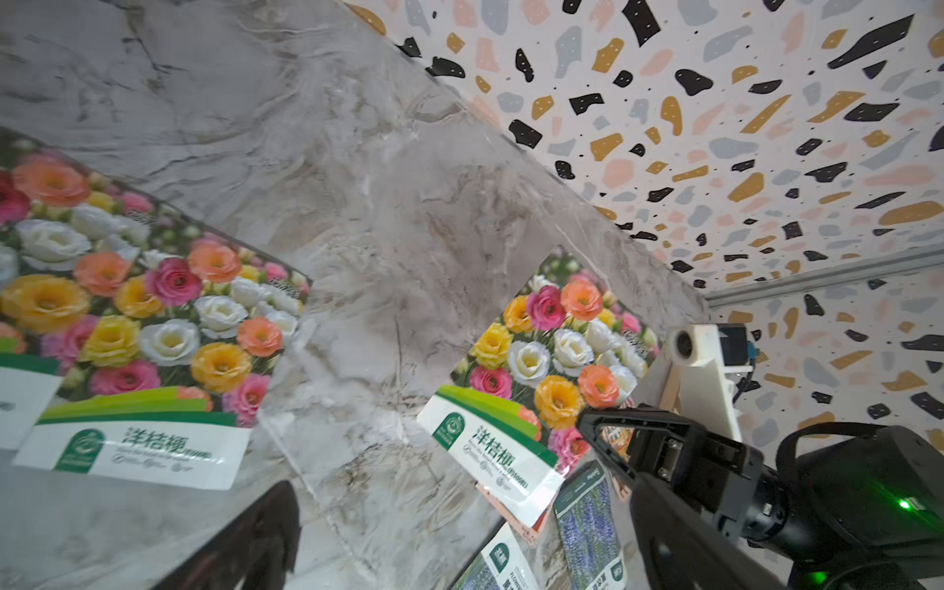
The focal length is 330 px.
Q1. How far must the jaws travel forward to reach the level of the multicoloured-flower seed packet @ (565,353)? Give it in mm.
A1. 151 mm or so.

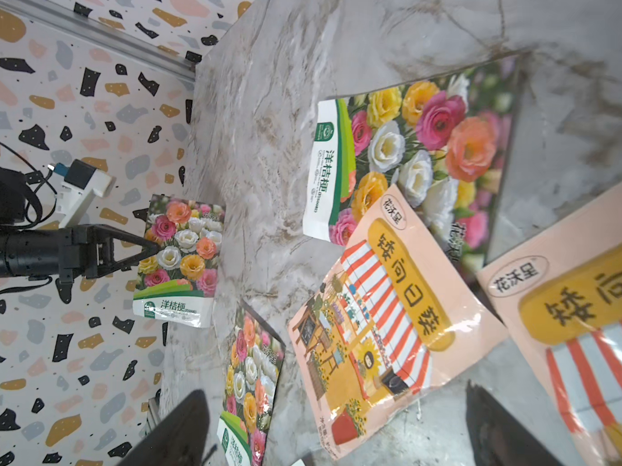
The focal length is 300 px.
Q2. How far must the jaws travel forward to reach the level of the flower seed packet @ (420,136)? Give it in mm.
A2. 144 mm or so.

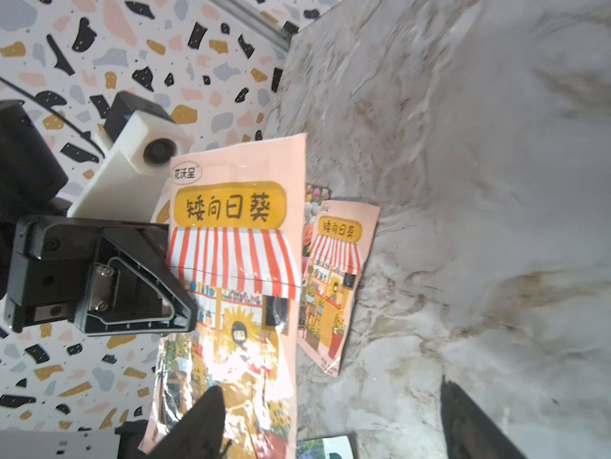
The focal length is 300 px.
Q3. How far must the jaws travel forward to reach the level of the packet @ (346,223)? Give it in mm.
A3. 242 mm or so.

